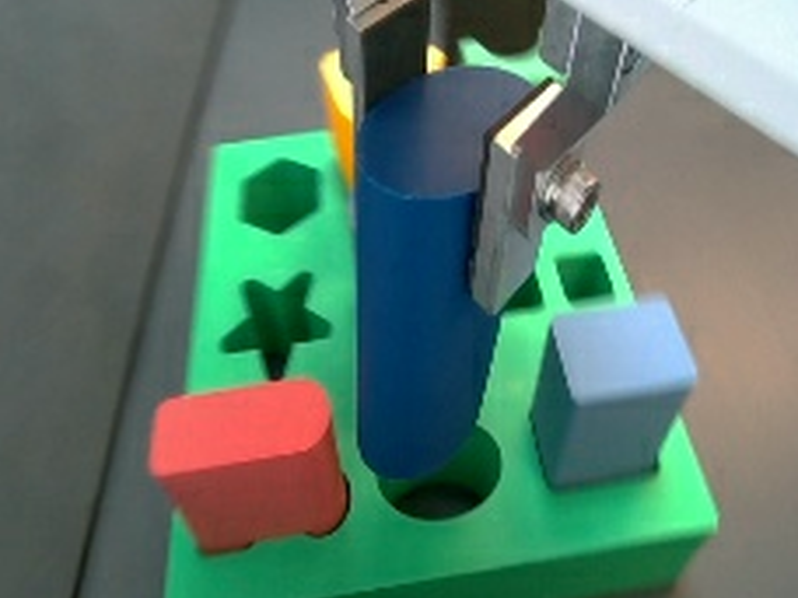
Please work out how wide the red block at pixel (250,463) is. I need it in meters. 0.063
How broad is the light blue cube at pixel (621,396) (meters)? 0.064
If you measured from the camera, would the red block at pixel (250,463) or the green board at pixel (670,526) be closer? red block
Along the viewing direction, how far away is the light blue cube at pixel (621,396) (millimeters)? 200
